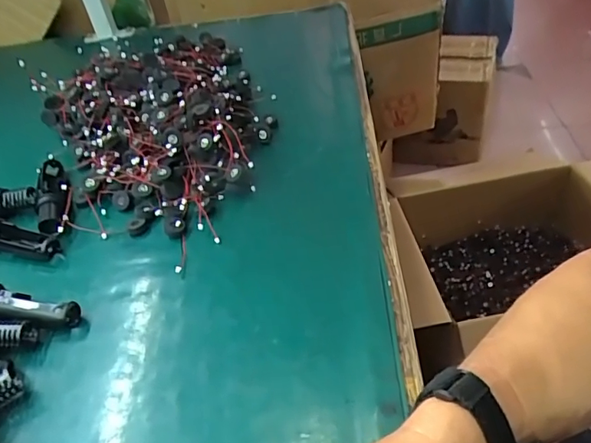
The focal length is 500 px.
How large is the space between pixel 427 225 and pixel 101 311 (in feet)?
3.07

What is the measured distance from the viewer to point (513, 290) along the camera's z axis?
1.13m

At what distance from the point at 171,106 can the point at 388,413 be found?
1.386 ft

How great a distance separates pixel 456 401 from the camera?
27.4cm

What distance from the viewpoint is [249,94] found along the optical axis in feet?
2.24

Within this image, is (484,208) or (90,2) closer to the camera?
(90,2)

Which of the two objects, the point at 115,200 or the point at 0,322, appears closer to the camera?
the point at 0,322

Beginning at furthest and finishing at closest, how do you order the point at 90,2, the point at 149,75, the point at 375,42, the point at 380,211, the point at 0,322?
1. the point at 375,42
2. the point at 90,2
3. the point at 149,75
4. the point at 380,211
5. the point at 0,322

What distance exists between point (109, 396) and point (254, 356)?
0.375 feet

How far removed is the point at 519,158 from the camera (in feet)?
4.30

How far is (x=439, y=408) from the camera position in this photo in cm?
27.4

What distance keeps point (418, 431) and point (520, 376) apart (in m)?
0.08

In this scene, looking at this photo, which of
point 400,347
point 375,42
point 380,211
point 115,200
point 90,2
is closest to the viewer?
point 400,347

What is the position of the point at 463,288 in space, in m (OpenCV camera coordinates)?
(0.394, 0.157, 1.160)

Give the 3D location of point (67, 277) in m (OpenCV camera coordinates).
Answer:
(-0.219, 0.054, 0.490)

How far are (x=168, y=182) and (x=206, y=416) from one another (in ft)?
0.86

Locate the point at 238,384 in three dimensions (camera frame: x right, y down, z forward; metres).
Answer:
(-0.043, 0.123, 0.381)

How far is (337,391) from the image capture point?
14.41 inches

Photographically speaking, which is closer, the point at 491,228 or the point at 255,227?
the point at 255,227

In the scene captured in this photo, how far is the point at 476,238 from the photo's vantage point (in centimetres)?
127.1

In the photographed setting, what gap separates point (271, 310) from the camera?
426 mm

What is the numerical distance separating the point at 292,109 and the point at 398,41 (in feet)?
2.04

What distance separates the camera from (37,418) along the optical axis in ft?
1.29
